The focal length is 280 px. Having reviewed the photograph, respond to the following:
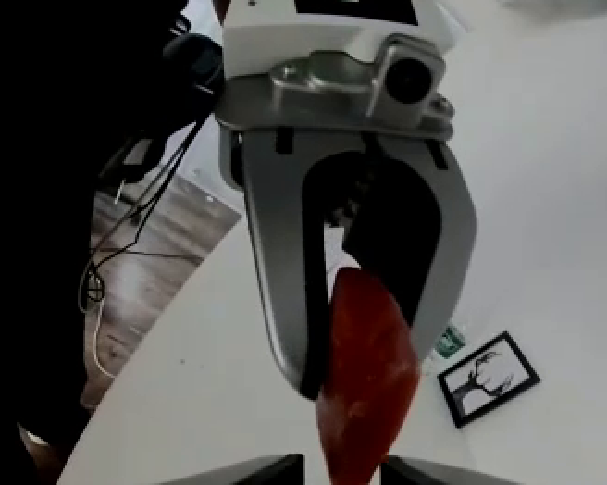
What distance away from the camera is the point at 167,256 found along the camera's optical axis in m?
1.424

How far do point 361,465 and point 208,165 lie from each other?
82.76 inches

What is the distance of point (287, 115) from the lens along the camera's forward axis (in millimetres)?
111

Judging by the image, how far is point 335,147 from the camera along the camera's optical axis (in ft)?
0.363

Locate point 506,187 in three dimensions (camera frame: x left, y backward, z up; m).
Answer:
(-0.684, -0.845, 0.227)

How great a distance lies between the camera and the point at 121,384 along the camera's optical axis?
19.9cm

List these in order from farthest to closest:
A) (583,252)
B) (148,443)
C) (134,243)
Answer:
(134,243) → (583,252) → (148,443)

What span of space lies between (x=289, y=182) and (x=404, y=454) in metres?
0.398

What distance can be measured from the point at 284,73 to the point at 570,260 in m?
0.722

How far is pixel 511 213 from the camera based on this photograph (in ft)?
2.466

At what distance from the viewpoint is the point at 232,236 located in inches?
20.07

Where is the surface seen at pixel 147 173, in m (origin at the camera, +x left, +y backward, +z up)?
(0.741, -1.317, 0.356)

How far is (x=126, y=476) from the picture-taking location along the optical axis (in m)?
0.140

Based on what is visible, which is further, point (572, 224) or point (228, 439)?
point (572, 224)

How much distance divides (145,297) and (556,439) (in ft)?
4.698

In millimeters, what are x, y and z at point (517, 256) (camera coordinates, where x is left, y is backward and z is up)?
(-568, -632, -7)

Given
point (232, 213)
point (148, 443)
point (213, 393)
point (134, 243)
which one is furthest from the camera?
point (232, 213)

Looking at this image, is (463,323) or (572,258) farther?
(463,323)

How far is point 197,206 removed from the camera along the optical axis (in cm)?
195.0

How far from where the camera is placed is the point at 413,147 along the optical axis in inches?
4.74

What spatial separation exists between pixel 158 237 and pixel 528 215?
1.638m

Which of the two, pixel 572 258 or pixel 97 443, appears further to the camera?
pixel 572 258

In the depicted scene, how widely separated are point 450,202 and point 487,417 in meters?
0.566
